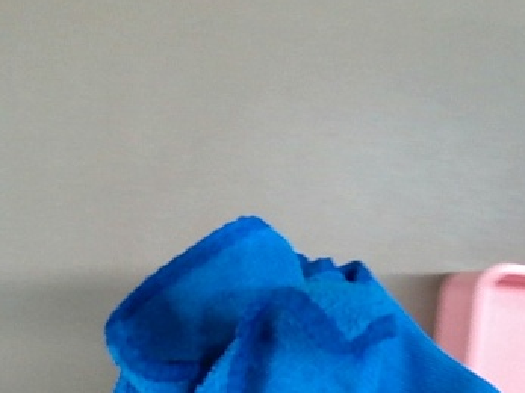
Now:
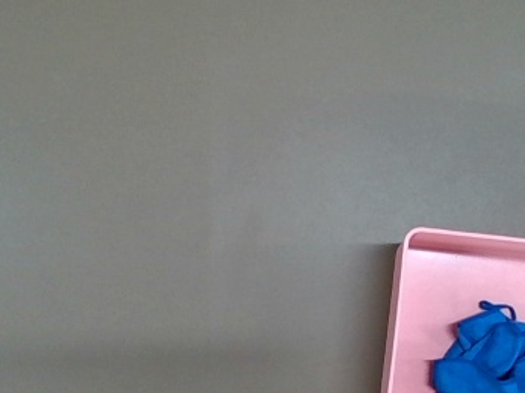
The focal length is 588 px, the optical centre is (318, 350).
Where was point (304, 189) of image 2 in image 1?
[290, 183]
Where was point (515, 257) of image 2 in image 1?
out of view
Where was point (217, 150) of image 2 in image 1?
[138, 113]
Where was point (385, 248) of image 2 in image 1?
[426, 280]
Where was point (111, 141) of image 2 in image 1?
out of view
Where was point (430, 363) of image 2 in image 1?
out of view
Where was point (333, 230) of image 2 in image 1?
[338, 252]
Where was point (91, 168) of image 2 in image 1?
out of view
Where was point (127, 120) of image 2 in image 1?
out of view
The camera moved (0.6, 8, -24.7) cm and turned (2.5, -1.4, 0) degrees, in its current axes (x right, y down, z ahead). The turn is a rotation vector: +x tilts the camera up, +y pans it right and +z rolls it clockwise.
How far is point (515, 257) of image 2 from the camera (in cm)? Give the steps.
Match in image 1: out of view, so can't triangulate
Depth ≈ 61.7 cm
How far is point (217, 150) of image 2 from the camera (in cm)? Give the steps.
Match in image 1: (138, 113)
Lens distortion: small
Corrected for the turn = (138, 113) rotated by (-2.5, 1.4, 0) degrees = (156, 144)
Parallax in x = 156 - 217 = -61 px
Pixels from centre = 156 - 318 = -162 px
Depth = (focal length · move right - pixels from centre · move ahead) / parallax = (588 · 0.6 - (-162) · (-24.7)) / (-61) = (352.8 - 4001.4) / (-61) = -3648.6 / (-61) = 59.8 cm
